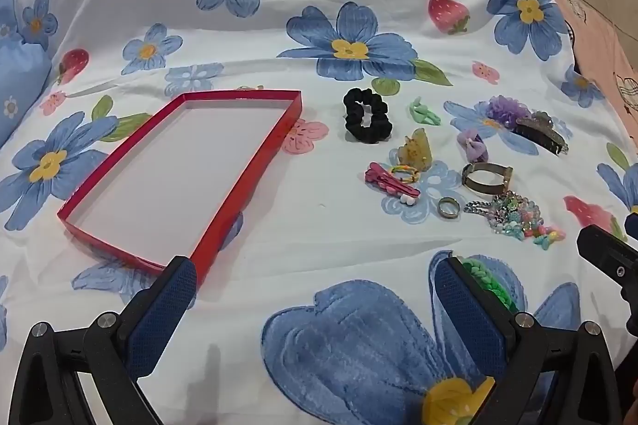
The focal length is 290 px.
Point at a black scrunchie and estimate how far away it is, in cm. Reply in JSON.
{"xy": [379, 129], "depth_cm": 33.5}
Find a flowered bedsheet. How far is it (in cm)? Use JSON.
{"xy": [314, 352], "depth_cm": 14.8}
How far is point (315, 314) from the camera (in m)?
0.16
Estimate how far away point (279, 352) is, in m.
0.15
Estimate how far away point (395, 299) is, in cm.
16.8
